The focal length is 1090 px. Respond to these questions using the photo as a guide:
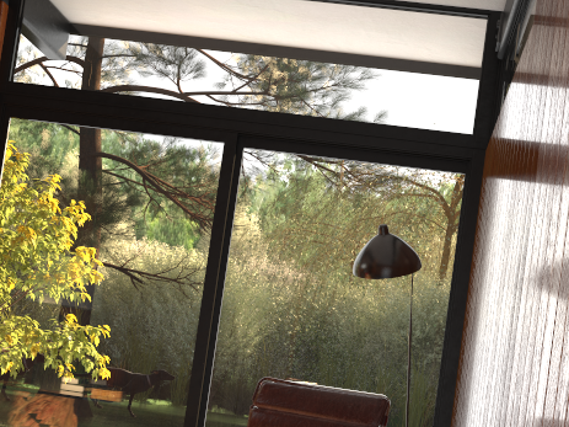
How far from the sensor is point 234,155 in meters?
4.82

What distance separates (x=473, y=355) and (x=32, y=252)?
7.06ft

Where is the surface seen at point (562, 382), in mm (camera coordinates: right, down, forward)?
(405, 245, 1566)

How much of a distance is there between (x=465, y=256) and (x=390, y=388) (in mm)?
648

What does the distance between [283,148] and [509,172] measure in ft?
5.95

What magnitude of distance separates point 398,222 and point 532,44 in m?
1.86

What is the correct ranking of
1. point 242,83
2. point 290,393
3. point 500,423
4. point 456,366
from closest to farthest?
point 500,423 → point 290,393 → point 456,366 → point 242,83

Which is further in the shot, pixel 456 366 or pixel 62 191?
pixel 62 191

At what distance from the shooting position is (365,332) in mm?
4686

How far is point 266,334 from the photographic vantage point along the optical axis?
4732 mm

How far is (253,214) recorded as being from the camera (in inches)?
190

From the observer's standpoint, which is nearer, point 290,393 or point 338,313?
point 290,393

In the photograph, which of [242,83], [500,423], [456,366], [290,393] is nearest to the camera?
[500,423]

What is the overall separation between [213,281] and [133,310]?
38 cm

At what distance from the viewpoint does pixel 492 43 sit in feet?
15.6

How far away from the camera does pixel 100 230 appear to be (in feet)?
15.9

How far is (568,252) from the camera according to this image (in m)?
1.69

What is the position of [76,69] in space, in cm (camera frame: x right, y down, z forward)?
(-93, -64, 496)

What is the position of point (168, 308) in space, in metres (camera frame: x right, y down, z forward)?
(-0.50, 0.41, 4.75)

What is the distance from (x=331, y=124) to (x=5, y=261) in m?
1.56

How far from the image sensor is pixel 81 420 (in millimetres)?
4713

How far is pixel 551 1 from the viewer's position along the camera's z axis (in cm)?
259

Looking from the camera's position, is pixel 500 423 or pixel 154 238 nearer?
pixel 500 423
